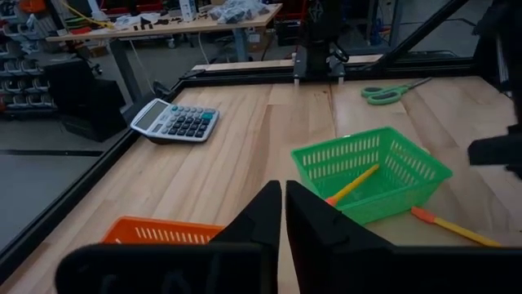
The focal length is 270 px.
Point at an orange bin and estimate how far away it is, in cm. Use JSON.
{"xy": [133, 229], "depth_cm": 28.6}
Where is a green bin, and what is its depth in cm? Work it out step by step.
Position in the image: (332, 162)
Edge pixels: (363, 132), (385, 217)
Size in pixels = sqrt((385 - 363)^2 + (217 - 132)^2) = 88 px
Real size: about 11.2 cm
Distance from the camera = focal length * real size / size in pixels = 270 * 11.2 / 88 = 34.4 cm
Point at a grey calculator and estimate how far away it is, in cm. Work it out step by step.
Position in the image: (169, 122)
Edge pixels: (134, 117), (211, 130)
Size in pixels = sqrt((211 - 134)^2 + (130 - 117)^2) = 78 px
Real size: about 15.2 cm
Distance from the camera = focal length * real size / size in pixels = 270 * 15.2 / 78 = 52.6 cm
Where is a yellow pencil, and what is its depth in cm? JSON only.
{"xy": [345, 192], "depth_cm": 34.6}
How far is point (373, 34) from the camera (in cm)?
309.3
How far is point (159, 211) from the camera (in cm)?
36.3
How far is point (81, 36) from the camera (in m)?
2.066
